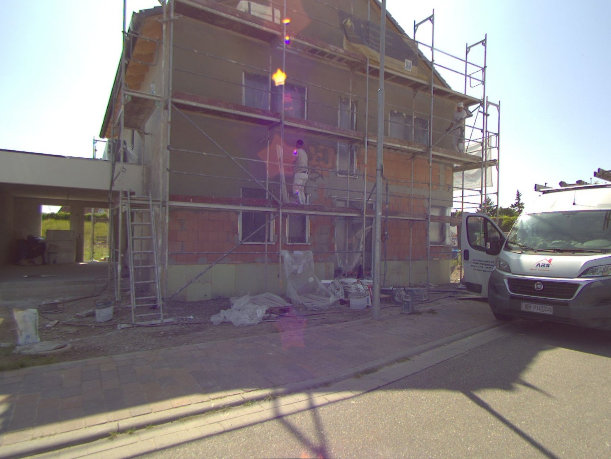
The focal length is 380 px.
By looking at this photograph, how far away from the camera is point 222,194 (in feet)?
26.7

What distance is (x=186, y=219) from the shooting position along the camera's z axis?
8.71m

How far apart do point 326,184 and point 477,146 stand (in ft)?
22.2

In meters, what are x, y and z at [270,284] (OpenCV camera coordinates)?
(-0.91, 1.39, 9.89)

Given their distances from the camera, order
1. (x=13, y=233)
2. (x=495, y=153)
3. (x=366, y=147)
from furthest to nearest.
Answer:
(x=13, y=233)
(x=495, y=153)
(x=366, y=147)

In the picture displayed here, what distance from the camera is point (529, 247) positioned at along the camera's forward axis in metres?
6.21

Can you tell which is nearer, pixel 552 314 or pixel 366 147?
pixel 552 314

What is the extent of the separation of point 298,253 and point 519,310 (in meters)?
5.32

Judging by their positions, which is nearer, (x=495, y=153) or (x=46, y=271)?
(x=46, y=271)

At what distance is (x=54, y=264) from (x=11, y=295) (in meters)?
4.41

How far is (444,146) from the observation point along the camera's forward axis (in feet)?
39.6

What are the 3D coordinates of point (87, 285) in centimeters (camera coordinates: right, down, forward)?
(-548, 134, 933)

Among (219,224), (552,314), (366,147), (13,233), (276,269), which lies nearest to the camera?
(552,314)

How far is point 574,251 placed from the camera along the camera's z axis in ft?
19.1

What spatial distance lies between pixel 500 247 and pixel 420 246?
6.01m

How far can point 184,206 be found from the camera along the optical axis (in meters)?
8.66

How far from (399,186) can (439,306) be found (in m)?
5.55

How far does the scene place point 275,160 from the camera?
876cm

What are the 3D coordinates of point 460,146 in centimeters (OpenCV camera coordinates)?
(509, -262, 1245)

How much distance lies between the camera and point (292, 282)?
33.5 feet

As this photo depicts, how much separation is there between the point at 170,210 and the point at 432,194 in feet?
29.3

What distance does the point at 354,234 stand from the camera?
11512 millimetres

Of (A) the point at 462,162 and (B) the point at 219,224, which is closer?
(B) the point at 219,224
